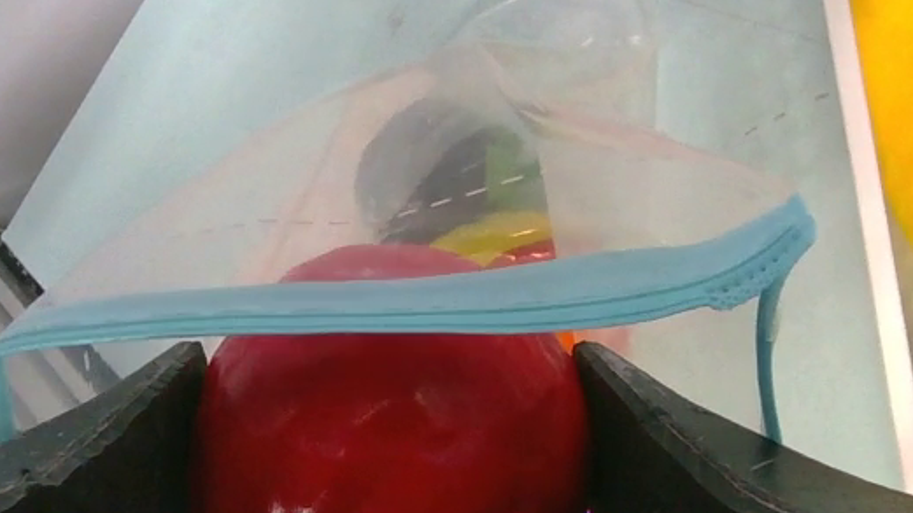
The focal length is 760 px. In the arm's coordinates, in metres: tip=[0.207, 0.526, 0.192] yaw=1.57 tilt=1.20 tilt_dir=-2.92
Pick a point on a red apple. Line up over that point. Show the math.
Red apple: pixel (389, 447)
Where the gripper would land: (390, 362)
Gap right in the image ≈ 0.021 m
Gap up in the image ≈ -0.018 m
Image right, in the arm's axes = (cos(yaw), sin(yaw)) = (cos(1.57), sin(1.57)) = (0.001, 1.000)
Image up, in the arm's axes = (-sin(yaw), cos(yaw)) = (-1.000, 0.001)
Move = gap right × image right + gap up × image up = 0.021 × (0.001, 1.000) + (-0.018) × (-1.000, 0.001) = (0.018, 0.021) m
Goal = tip + move = (0.207, 0.526) + (0.018, 0.021) = (0.225, 0.547) m
Distance to move = √(0.018² + 0.021²) = 0.028 m
Lined up before the move (within 0.02 m)? 0.028 ≥ 0.02, so no
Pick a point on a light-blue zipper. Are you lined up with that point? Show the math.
Light-blue zipper: pixel (621, 286)
Where the gripper would land: (390, 362)
Gap right in the image ≈ 0.050 m
Gap up in the image ≈ 0.005 m
Image right, in the arm's axes = (cos(yaw), sin(yaw)) = (cos(1.57), sin(1.57)) = (0.001, 1.000)
Image up, in the arm's axes = (-sin(yaw), cos(yaw)) = (-1.000, 0.001)
Move = gap right × image right + gap up × image up = 0.050 × (0.001, 1.000) + 0.005 × (-1.000, 0.001) = (-0.005, 0.050) m
Goal = tip + move = (0.207, 0.526) + (-0.005, 0.050) = (0.202, 0.576) m
Distance to move = √((-0.005)² + 0.050²) = 0.050 m
Lined up (within 0.02 m)? 0.050 ≥ 0.02, so no
